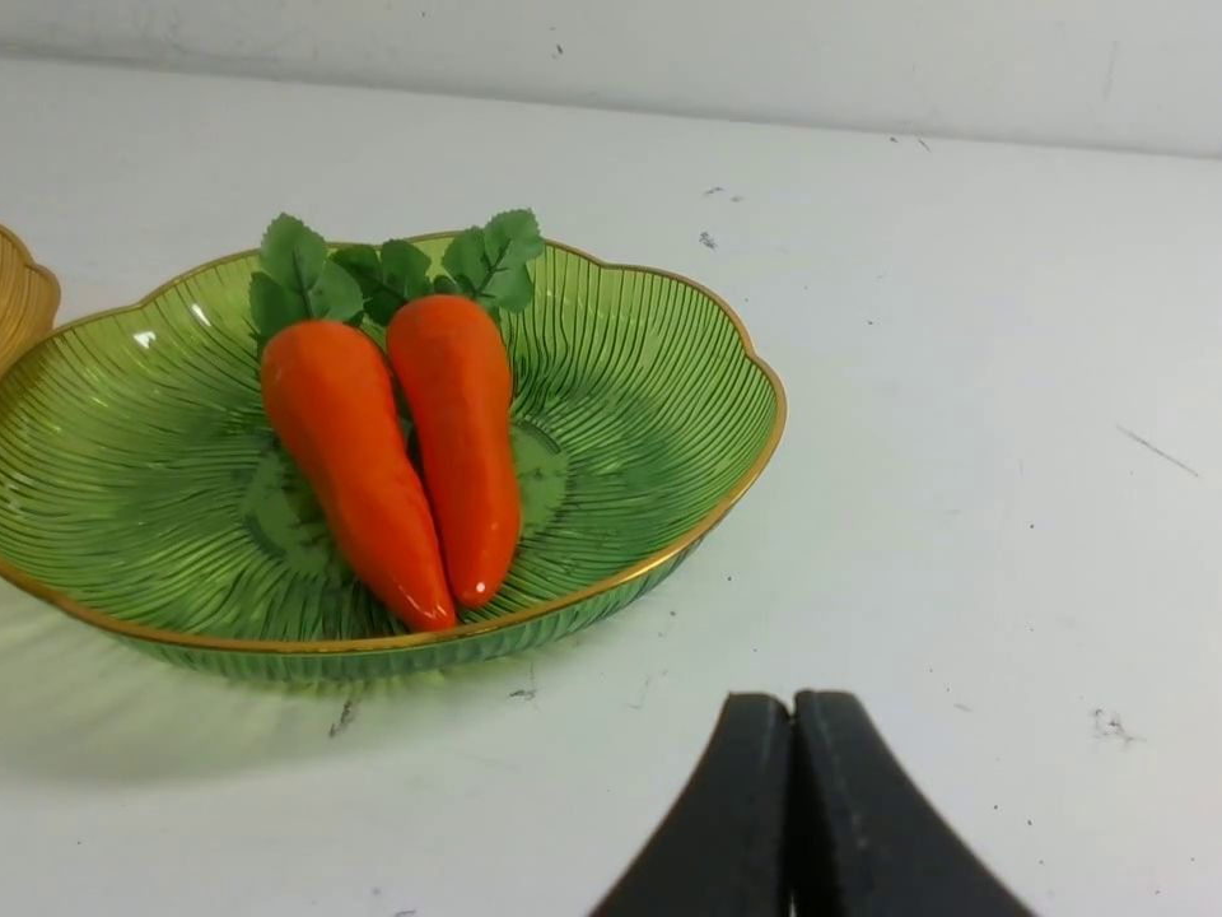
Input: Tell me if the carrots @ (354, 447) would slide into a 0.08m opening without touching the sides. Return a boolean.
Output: True
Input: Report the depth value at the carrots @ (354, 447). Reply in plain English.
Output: The camera sees the carrots @ (354, 447) at a depth of 0.357m.
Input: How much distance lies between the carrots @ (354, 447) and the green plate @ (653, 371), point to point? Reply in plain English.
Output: The carrots @ (354, 447) and the green plate @ (653, 371) sit about 0.123m from each other.
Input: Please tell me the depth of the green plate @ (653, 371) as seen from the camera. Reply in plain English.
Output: The green plate @ (653, 371) is at a depth of 0.440m.
